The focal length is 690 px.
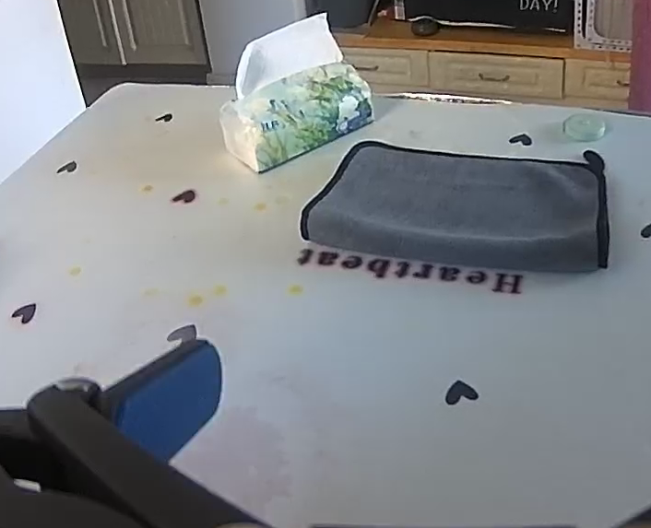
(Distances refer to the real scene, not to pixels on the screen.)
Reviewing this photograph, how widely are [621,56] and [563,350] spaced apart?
1.895m

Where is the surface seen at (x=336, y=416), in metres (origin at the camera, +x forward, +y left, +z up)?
(0.534, -0.006, -0.121)

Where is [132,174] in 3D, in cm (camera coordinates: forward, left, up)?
(87.2, 25.6, 11.0)

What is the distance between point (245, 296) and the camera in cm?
65.9

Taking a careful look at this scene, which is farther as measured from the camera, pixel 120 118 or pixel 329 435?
pixel 120 118

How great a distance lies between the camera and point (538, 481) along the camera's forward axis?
45.6 centimetres

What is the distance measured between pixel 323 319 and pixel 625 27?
189.0 centimetres

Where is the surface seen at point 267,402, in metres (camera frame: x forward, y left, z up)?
(0.557, 0.049, -0.113)

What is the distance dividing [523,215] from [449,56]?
1.809 meters

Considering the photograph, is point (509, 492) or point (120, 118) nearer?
point (509, 492)

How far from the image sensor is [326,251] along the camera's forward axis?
0.695 metres

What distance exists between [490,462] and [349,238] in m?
0.283

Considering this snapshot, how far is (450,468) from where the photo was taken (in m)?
0.479

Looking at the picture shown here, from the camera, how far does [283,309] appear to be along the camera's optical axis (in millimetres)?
639

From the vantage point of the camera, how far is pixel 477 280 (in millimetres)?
629

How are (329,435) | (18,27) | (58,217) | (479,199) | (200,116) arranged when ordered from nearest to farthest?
(329,435) → (479,199) → (58,217) → (200,116) → (18,27)

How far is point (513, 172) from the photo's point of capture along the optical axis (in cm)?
74.2

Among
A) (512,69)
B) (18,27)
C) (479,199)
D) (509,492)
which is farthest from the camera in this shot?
(512,69)

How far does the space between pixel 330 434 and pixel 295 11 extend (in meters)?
2.232

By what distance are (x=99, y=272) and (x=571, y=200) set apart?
0.509 meters

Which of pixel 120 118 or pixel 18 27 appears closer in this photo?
pixel 120 118

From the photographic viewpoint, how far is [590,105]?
224.0 centimetres

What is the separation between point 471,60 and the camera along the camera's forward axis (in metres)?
2.309
